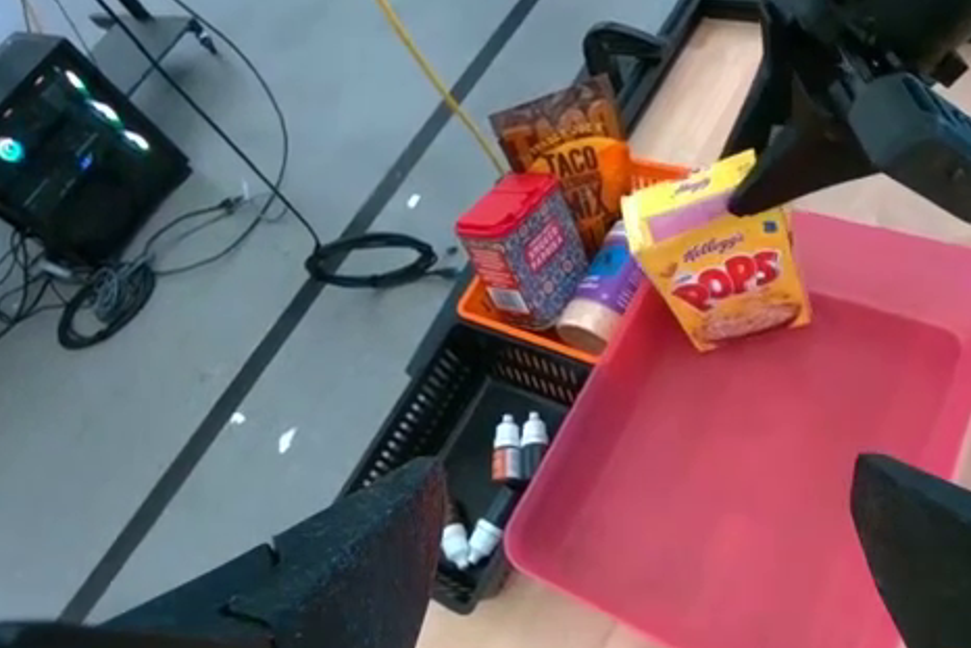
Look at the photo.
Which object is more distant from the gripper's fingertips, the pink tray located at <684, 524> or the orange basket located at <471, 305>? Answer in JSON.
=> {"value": "orange basket"}
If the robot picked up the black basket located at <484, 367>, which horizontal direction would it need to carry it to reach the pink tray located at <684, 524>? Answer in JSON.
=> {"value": "right"}
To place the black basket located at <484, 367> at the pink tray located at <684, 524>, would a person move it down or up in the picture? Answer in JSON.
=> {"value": "down"}
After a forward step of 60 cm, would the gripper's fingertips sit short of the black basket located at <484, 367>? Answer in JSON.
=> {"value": false}
